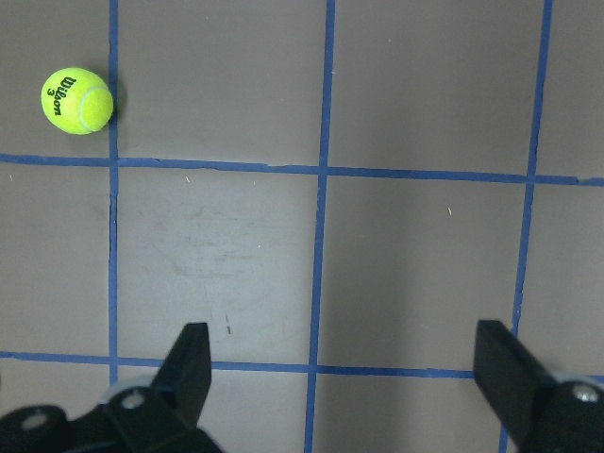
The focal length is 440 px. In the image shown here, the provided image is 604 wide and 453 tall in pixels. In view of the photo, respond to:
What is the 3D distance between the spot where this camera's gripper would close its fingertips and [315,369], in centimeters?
39.4

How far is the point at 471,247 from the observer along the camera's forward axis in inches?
20.32

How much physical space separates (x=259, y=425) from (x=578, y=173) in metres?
0.481

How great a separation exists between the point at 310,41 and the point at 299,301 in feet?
0.970

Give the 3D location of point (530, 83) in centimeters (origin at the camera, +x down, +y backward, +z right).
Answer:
(-16.0, -49.6, 24.9)

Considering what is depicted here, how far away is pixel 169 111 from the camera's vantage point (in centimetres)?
49.7

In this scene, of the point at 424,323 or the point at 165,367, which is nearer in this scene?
the point at 165,367

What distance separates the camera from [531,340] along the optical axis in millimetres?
529

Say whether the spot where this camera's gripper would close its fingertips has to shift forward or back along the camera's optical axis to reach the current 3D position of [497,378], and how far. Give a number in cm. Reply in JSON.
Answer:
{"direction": "back", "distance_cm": 3.3}

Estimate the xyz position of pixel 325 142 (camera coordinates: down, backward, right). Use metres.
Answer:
(-0.093, -0.502, 0.017)

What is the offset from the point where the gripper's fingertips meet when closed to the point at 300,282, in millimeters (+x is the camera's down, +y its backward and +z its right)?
(29, -360, -22)

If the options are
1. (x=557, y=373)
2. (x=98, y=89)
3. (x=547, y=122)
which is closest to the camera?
(x=98, y=89)

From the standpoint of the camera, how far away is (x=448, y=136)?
50.2 cm

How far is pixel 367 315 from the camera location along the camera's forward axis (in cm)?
52.4

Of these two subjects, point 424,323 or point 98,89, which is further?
point 424,323

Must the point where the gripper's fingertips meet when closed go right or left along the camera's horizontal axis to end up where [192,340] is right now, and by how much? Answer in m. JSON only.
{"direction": "left", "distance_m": 0.046}

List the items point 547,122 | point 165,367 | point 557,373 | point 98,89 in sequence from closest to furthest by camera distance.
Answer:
point 165,367 < point 98,89 < point 547,122 < point 557,373

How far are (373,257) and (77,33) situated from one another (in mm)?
415

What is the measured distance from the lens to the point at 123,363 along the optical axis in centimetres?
52.8

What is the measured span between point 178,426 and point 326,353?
460 millimetres

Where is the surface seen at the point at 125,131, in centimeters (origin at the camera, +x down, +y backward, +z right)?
(-10.6, -49.9, -20.9)

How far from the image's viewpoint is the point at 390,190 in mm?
508

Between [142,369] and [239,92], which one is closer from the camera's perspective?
[239,92]

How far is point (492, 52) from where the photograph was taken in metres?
0.492

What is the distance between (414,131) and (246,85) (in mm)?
196

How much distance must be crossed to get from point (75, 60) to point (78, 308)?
28.3cm

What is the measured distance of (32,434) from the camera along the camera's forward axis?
0.088 m
